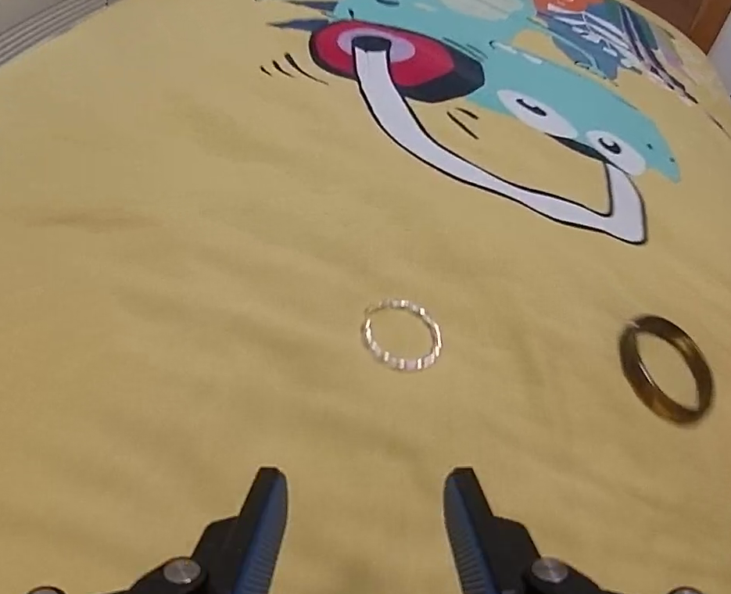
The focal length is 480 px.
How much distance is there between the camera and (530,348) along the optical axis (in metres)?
0.246

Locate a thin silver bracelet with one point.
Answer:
[402, 334]

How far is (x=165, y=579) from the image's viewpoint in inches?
2.69

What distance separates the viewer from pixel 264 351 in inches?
8.51

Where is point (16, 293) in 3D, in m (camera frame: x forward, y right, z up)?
(0.213, -0.191, 0.008)

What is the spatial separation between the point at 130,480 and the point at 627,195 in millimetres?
421

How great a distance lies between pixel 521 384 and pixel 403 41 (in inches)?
16.46

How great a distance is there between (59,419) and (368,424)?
140 millimetres

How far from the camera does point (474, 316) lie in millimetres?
252

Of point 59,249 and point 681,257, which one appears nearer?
point 59,249

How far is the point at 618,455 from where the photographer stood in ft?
0.704

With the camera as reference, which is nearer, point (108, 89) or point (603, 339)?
point (603, 339)

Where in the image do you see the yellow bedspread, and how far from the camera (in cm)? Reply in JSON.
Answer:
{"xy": [60, 296], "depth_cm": 21.6}

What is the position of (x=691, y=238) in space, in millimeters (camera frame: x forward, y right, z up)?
(362, 294, 62)

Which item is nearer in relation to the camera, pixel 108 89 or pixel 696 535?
pixel 696 535

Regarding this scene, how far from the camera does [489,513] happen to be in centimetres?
8.9

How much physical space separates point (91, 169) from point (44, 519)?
23.0 centimetres

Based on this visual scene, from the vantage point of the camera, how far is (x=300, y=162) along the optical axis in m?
0.311

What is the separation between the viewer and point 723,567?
7.09 inches

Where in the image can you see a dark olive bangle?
(665, 370)
